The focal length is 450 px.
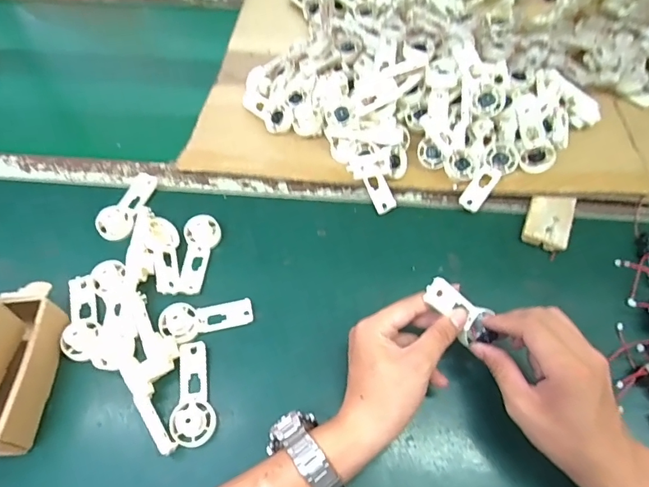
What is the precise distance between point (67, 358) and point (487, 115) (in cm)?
53.7

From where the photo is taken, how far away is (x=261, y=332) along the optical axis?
46.5 cm

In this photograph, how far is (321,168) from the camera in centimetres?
58.0

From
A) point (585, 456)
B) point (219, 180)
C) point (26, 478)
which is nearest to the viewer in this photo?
point (585, 456)

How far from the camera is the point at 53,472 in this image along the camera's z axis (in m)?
0.402

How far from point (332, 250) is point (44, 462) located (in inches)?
13.49

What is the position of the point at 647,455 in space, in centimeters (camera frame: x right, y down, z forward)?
(24.8, 16.3, 34.4)

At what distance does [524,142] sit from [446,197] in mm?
108

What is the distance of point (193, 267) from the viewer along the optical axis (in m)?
0.505

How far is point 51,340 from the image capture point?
433 mm

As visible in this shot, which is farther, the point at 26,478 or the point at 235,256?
the point at 235,256

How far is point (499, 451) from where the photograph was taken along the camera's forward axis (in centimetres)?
41.5

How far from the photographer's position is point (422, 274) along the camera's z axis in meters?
0.505

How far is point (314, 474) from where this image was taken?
0.336 meters

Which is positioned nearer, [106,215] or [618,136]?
[106,215]

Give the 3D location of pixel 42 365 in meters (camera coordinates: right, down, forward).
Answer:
(-0.265, 0.115, 0.421)

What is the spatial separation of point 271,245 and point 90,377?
0.746ft

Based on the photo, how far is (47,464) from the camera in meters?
0.405

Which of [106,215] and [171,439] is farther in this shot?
[106,215]

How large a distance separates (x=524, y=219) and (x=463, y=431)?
0.258 metres

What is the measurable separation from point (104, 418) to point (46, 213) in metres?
0.283

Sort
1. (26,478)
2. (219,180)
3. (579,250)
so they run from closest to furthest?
(26,478) → (579,250) → (219,180)

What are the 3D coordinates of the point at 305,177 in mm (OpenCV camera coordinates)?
(-24, -85, 573)
